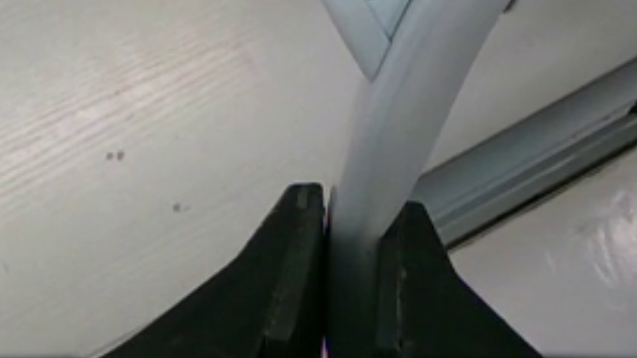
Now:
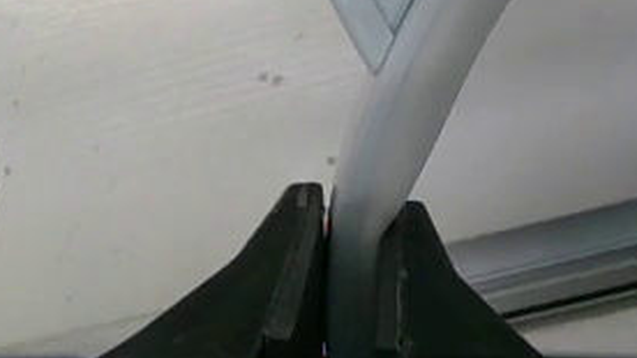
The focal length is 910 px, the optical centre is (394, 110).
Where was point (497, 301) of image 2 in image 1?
hidden
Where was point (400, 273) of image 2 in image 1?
on the gripper
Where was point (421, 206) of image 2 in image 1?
on the gripper
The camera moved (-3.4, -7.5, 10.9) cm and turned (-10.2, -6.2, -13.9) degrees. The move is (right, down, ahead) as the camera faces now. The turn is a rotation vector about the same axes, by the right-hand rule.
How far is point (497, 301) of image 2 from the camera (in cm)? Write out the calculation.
Same point in image 1: hidden, so can't triangulate
Estimated depth ≈ 37.8 cm
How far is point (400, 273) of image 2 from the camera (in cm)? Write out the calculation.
Same point in image 1: it moves with the camera, so can't triangulate
Estimated depth ≈ 10.7 cm
